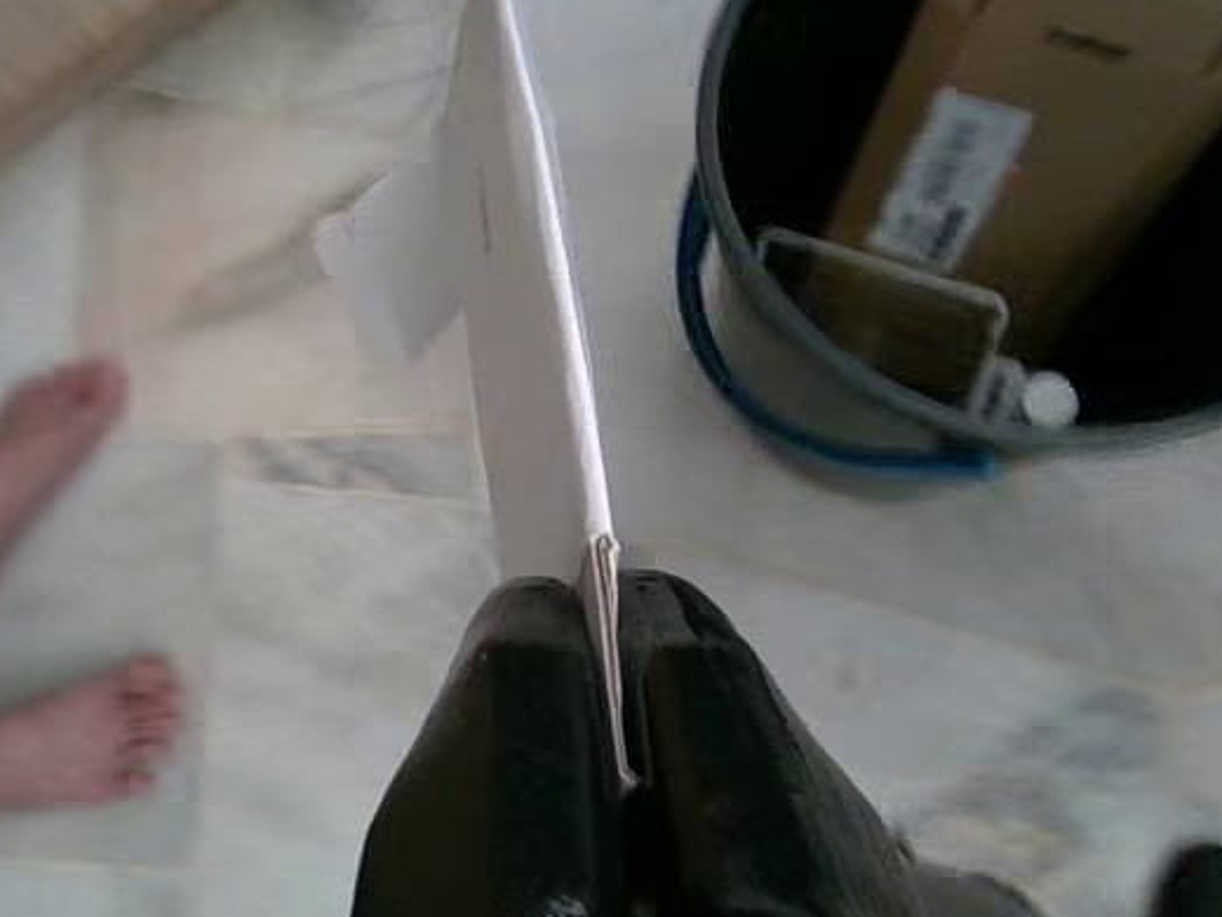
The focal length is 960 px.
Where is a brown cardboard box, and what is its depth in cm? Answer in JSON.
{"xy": [1051, 102], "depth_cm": 48.3}
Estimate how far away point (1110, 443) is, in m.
0.359
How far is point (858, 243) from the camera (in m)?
0.577
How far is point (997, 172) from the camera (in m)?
0.517
